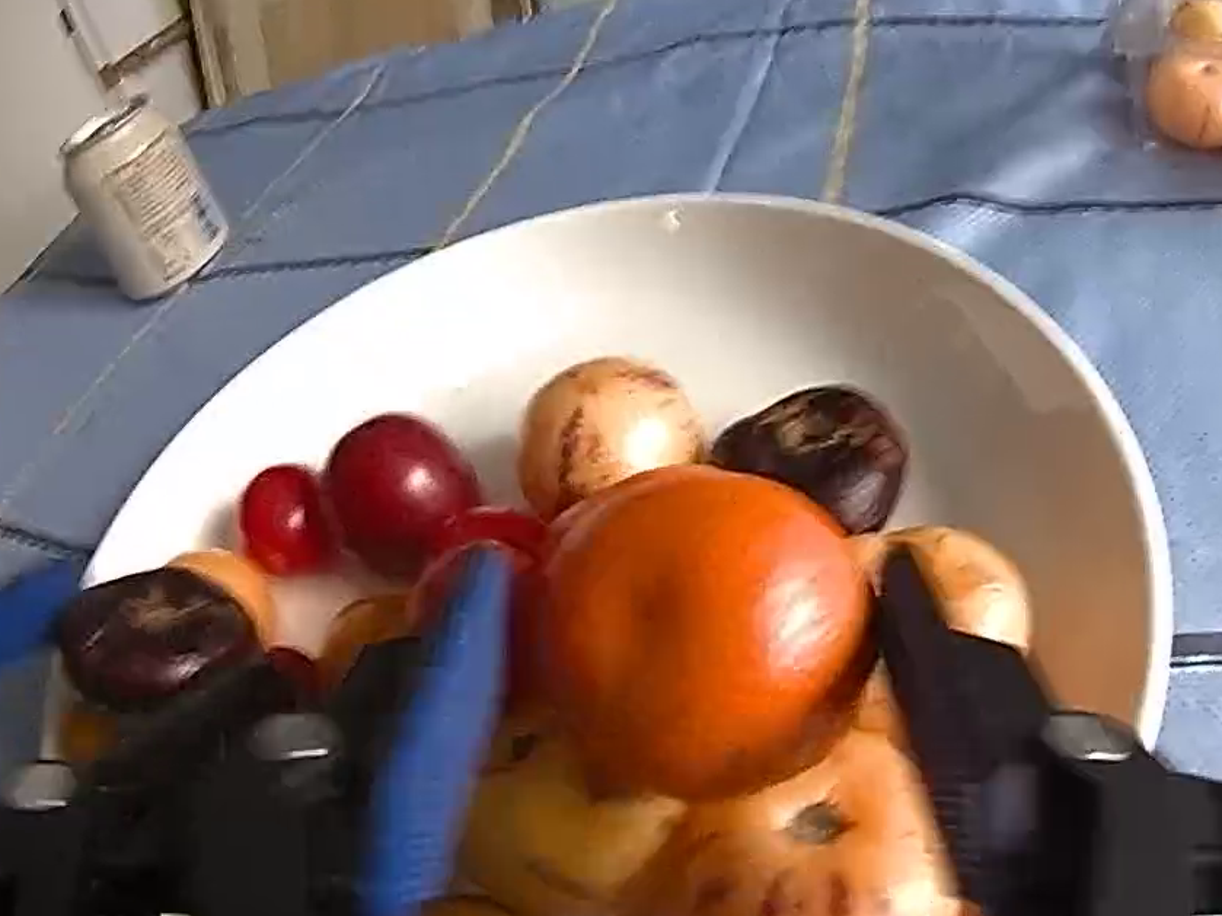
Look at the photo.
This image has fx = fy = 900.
With +z pointing forward from the camera, does the drink can at (130,171) have the greater z coordinate compared with the orange at (704,663)? -> yes
If a text caption were centered exactly between the drink can at (130,171) and the orange at (704,663), on which side of the caption would the orange at (704,663) be: left or right? -> right
Cutting a taut straight cable from the camera to each object, which object, the orange at (704,663) or the drink can at (130,171), gets the longer cable? -> the drink can
Would the left arm have the shorter reach to the drink can at (130,171), if arms stood at the photo's left and right edges? -> yes
